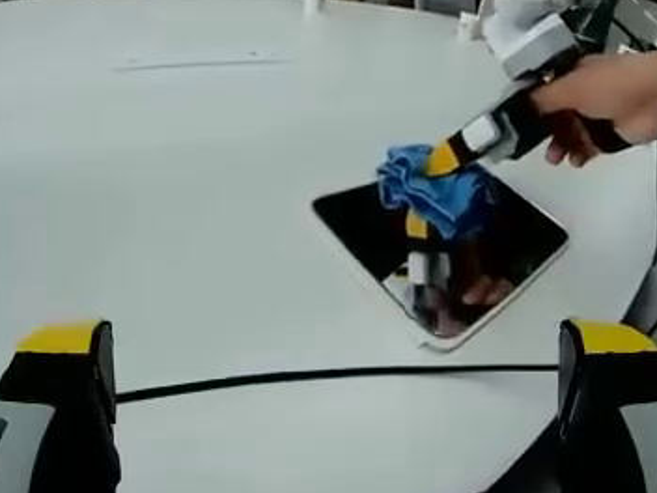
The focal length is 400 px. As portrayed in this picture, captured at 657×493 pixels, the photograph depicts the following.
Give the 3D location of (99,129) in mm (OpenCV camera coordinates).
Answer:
(-239, -109, 348)

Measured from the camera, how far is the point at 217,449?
17.9 cm

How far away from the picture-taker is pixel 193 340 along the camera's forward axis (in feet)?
0.727

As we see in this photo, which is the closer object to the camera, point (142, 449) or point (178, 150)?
point (142, 449)

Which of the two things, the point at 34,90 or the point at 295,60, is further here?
the point at 295,60

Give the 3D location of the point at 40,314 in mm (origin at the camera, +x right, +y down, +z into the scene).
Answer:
(-178, 53, 199)

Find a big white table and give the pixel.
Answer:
(92,152)

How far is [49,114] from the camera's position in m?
0.346

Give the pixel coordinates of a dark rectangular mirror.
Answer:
[443, 247]

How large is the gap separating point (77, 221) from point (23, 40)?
55.3 cm

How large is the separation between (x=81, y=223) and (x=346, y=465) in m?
0.244

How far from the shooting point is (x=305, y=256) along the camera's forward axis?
29.1 centimetres

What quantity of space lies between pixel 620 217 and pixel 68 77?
787 millimetres

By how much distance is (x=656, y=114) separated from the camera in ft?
0.674

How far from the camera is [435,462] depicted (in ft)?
0.637

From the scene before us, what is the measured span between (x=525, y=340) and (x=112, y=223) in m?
0.320

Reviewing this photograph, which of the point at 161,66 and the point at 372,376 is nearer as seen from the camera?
the point at 372,376

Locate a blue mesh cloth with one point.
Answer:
(428, 187)

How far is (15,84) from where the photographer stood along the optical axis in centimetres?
37.6

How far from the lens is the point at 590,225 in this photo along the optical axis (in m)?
0.408
